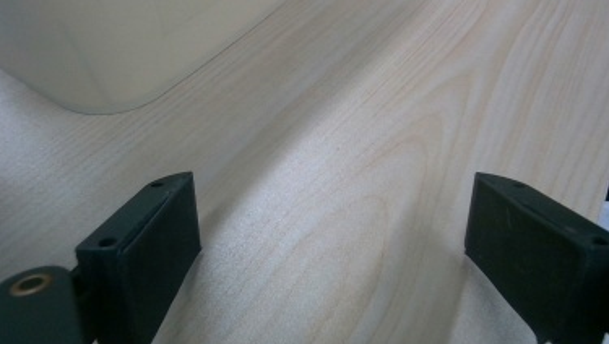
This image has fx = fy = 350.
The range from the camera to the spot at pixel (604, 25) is 18.1 centimetres.
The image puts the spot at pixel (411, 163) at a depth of 12.5 centimetres.
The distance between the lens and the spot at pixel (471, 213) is 9.0 centimetres.
